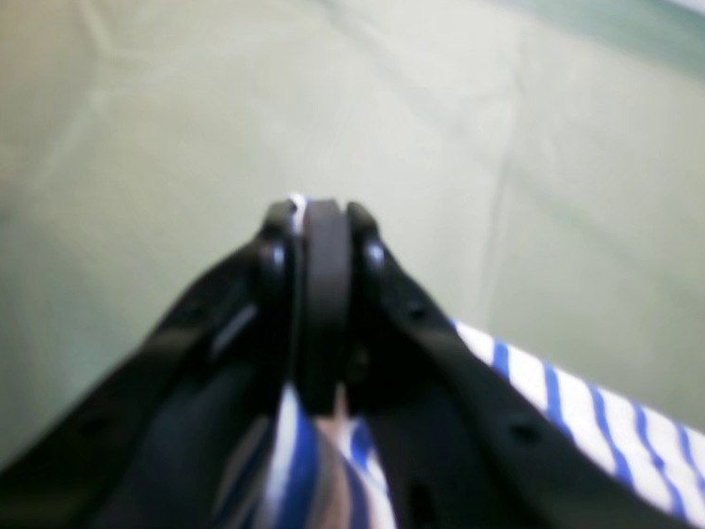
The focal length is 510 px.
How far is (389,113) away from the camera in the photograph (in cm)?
31.6

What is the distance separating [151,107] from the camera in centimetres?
28.6

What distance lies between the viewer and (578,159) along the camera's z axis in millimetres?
325

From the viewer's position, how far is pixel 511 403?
0.068 meters

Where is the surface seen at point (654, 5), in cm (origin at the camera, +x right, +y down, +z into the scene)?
(23.2, -20.0, 41.2)

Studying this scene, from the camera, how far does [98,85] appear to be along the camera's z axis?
0.286m

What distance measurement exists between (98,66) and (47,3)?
66 mm

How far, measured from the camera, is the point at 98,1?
31.5 centimetres

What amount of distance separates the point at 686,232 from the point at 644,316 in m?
0.069

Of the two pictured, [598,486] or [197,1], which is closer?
[598,486]

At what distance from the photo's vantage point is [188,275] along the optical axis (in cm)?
24.6

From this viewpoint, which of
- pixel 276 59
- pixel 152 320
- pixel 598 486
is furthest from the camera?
pixel 276 59

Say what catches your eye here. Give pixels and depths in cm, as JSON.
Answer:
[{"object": "desk", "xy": [278, 92], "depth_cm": 30.8}]

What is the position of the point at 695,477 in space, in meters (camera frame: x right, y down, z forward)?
(0.159, 0.100, 0.250)

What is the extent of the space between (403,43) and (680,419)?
0.887 ft

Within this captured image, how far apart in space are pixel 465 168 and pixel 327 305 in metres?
0.228

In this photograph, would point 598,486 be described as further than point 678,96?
No

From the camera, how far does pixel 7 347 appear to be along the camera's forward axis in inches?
8.46
